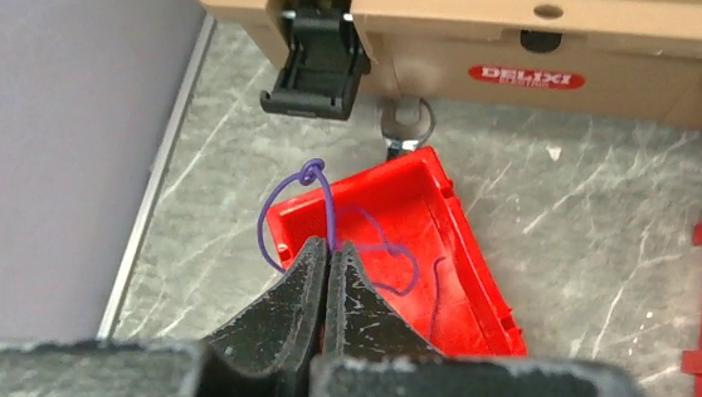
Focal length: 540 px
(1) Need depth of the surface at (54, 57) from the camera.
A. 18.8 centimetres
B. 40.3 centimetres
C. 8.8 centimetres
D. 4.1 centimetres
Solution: B
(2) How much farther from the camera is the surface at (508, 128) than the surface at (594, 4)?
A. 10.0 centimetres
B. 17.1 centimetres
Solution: B
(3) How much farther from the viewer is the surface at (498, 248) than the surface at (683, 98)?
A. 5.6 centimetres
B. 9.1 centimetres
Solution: A
